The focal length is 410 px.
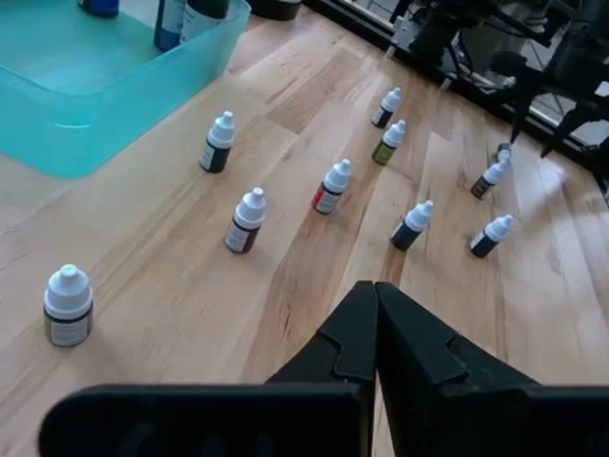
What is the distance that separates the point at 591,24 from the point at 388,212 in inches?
13.28

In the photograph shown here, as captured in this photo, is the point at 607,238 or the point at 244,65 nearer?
the point at 244,65

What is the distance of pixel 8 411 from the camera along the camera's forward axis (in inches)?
6.92

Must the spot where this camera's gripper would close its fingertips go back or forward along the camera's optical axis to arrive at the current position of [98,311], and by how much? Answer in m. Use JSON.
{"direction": "forward", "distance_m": 0.109}

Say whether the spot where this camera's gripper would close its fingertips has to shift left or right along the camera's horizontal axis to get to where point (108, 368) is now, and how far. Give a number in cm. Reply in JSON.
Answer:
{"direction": "left", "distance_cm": 11.2}

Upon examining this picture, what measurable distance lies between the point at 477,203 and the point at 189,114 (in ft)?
1.01

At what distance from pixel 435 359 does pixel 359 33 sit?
0.71 m

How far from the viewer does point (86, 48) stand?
0.37 m

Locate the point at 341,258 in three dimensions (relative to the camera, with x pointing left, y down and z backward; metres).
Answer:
(-0.028, 0.022, -0.305)

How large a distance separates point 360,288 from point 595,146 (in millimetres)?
767

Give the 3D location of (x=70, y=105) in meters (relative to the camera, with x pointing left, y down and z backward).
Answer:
(0.120, -0.063, -0.223)

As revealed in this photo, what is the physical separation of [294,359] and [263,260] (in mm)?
214

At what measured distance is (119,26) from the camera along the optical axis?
1.351ft

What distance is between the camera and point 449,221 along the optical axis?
1.293ft

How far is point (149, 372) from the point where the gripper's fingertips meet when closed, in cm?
14.4

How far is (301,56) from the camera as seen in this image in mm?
529

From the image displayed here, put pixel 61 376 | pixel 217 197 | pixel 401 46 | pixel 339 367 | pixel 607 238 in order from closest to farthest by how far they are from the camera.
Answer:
pixel 339 367, pixel 61 376, pixel 217 197, pixel 607 238, pixel 401 46

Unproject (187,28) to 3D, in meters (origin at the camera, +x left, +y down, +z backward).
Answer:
(0.099, -0.170, -0.359)

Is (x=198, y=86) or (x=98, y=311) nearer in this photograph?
(x=98, y=311)

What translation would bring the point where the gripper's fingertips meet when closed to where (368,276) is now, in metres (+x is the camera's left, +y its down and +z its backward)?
(-0.028, 0.015, -0.194)

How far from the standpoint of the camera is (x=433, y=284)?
12.64 inches

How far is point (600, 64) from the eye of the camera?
0.42 meters

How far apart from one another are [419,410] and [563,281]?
0.42 meters

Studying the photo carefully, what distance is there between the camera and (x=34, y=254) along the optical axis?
0.23 metres

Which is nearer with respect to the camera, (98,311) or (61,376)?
(61,376)

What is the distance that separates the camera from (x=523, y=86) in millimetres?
485

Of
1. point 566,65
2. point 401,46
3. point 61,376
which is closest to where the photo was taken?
point 61,376
